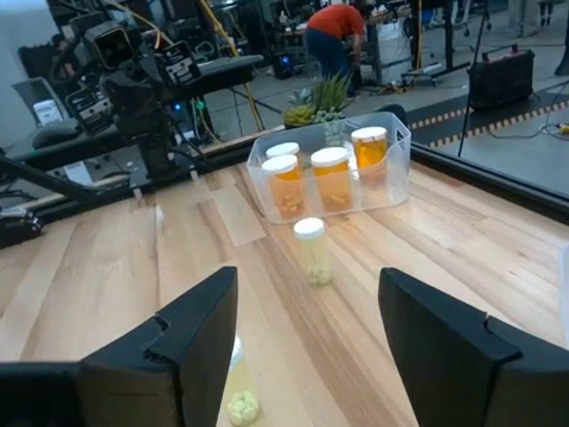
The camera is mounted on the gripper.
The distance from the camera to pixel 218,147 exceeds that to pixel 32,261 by twenty-seven centimetres.
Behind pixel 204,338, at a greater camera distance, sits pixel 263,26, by four hundred thirty-six centimetres.
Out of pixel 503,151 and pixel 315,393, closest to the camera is pixel 315,393.
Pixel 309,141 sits fifty-nine centimetres from the camera.
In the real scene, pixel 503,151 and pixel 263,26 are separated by three hundred ten centimetres, point to point.
